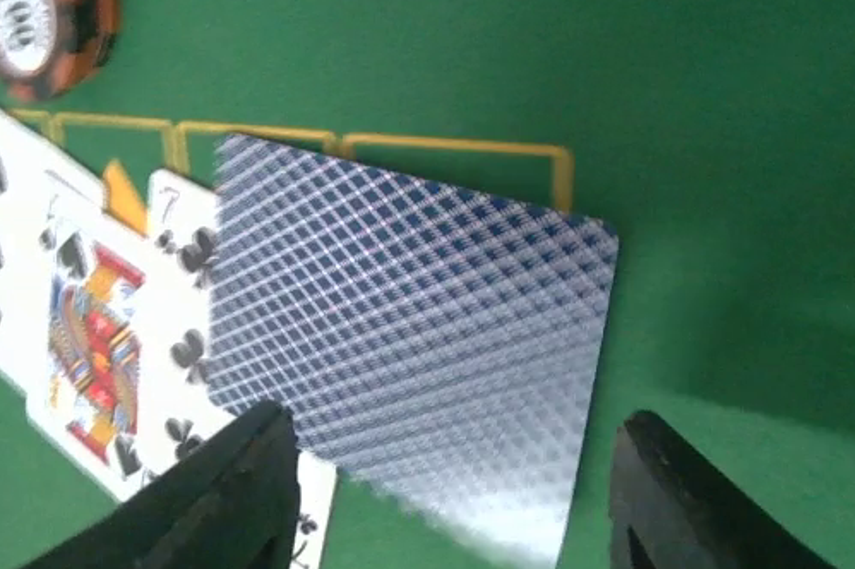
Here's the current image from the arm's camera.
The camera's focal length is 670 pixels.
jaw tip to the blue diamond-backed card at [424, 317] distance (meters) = 0.031
